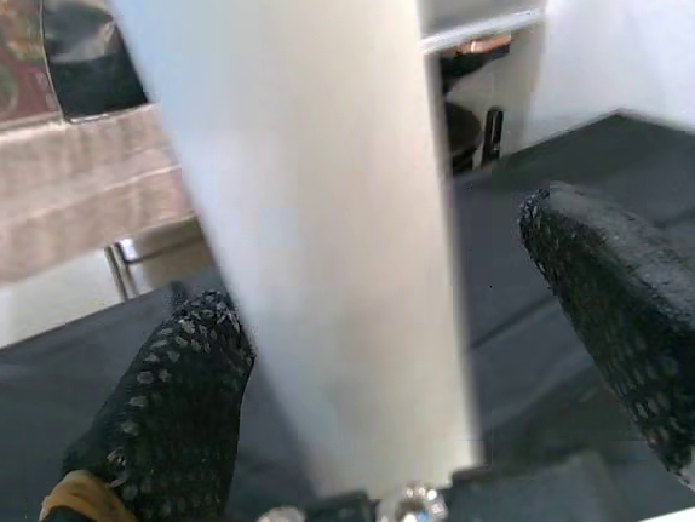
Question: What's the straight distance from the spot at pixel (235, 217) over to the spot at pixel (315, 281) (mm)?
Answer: 13 millimeters

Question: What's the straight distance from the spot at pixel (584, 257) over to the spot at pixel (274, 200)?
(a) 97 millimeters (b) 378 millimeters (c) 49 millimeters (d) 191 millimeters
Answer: c

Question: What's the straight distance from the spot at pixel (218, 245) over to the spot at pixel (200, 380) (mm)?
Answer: 24 millimeters

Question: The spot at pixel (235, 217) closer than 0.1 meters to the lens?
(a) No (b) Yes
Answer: b

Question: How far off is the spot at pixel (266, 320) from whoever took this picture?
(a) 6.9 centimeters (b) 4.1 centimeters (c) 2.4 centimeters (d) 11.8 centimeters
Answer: a

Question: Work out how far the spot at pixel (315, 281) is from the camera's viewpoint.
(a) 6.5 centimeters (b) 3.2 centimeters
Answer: a

